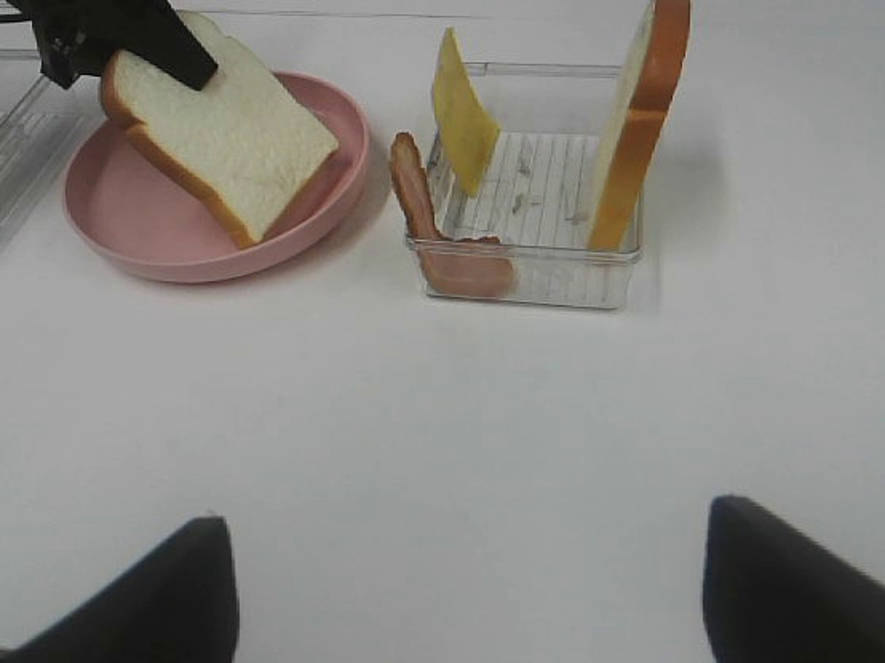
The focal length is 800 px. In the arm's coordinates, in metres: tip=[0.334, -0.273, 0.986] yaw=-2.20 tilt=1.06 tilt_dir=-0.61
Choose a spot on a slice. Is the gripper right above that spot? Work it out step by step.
Slice: pixel (226, 134)
Going straight down, the gripper lands: below the image
Error right in the image ≈ -0.144 m
Error up in the image ≈ 0.378 m
Image right, in the arm's axes = (cos(yaw), sin(yaw)) = (cos(-2.20), sin(-2.20)) = (-0.589, -0.808)
Image up, in the arm's axes = (-sin(yaw), cos(yaw)) = (0.808, -0.589)
Move = error right × image right + error up × image up = -0.144 × (-0.589, -0.808) + 0.378 × (0.808, -0.589) = (0.390, -0.106) m
New position = tip + move = (0.334, -0.273) + (0.390, -0.106) = (0.724, -0.379) m
Distance to move = √(0.390² + (-0.106)²) = 0.404 m
Lined up (within 0.02 m)? 0.404 ≥ 0.02, so no
